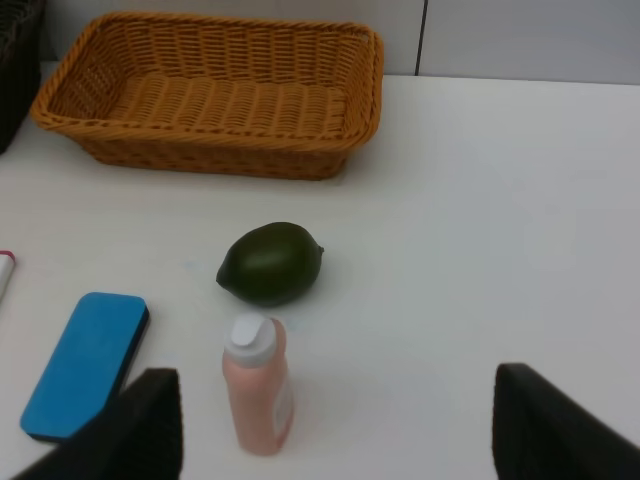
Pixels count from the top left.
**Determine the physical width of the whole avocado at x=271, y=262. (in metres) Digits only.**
0.063

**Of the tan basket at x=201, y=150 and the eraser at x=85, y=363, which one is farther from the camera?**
tan basket

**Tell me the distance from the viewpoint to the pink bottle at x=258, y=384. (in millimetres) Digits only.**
311

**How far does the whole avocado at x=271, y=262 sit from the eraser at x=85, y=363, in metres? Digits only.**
0.138

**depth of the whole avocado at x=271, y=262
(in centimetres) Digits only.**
42.0

